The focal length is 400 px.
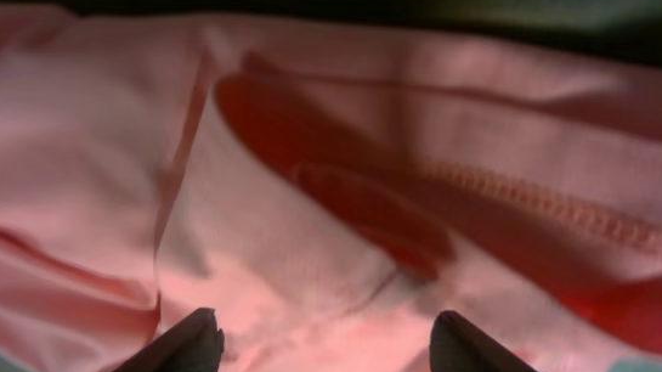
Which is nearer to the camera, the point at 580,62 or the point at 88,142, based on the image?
the point at 580,62

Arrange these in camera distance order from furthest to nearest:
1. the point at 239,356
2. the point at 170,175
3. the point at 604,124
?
the point at 239,356 → the point at 170,175 → the point at 604,124

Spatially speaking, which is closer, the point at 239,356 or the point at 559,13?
the point at 559,13

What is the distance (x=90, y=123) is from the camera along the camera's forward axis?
9.0cm

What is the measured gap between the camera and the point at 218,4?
89 mm

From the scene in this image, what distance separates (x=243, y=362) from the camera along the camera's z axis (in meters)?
0.14

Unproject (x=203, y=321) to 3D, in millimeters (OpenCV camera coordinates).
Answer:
(-28, 29, 85)

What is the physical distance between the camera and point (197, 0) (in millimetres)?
89

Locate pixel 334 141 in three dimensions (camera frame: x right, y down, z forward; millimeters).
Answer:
(1, -10, 86)

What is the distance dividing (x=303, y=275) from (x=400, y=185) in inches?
1.16

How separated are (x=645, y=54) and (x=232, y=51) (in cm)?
8.1

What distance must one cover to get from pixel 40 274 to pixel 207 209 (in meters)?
0.08

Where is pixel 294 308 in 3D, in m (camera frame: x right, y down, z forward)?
(-0.009, 0.031, 0.101)

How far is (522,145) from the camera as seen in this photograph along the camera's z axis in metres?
0.08

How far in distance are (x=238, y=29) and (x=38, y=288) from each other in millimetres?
114

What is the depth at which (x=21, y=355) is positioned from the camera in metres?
0.15

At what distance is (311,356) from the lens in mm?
147

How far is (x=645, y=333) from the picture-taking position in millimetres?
74

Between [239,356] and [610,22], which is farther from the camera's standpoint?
[239,356]

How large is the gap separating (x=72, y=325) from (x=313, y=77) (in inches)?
4.76

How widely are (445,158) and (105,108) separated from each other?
2.98 inches

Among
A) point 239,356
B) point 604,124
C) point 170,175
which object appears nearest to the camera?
point 604,124

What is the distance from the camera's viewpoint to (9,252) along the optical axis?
11.9 cm
